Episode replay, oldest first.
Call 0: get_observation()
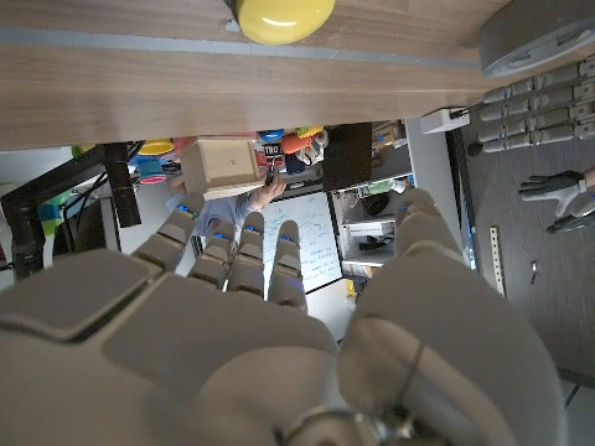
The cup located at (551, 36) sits 30.4 cm from the camera.
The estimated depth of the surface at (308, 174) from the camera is 238.1 cm.
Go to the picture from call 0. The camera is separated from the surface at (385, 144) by 193.2 cm.
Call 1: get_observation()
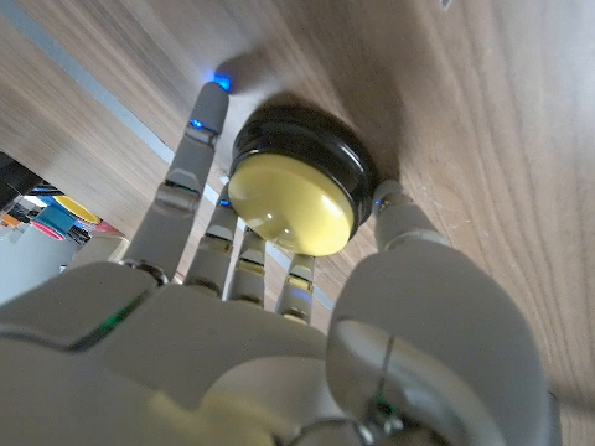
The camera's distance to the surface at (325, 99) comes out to 11.3 cm.
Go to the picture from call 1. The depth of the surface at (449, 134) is 10.6 cm.
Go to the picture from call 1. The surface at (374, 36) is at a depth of 9.1 cm.
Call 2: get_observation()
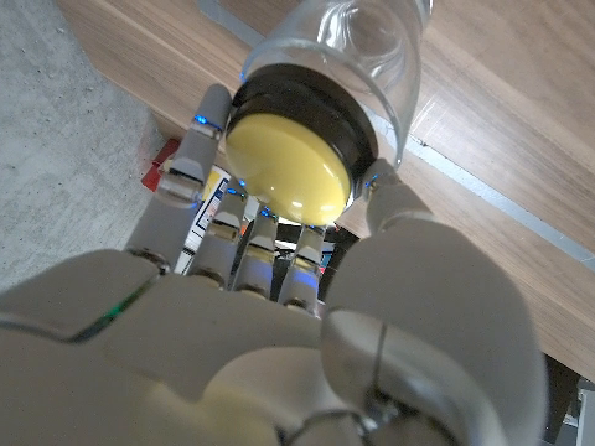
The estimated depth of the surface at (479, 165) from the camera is 25.3 cm.
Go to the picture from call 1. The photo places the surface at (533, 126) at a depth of 9.4 cm.
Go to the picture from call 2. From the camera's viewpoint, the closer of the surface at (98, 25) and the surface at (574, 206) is the surface at (574, 206).
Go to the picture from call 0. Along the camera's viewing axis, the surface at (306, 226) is 235.3 cm out.
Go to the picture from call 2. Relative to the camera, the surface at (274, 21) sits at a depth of 23.4 cm.
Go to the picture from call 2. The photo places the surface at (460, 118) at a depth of 22.4 cm.
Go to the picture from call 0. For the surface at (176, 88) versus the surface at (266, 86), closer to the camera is the surface at (176, 88).
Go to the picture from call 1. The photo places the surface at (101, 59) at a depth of 13.7 cm.
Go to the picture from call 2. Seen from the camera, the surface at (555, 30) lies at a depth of 15.4 cm.
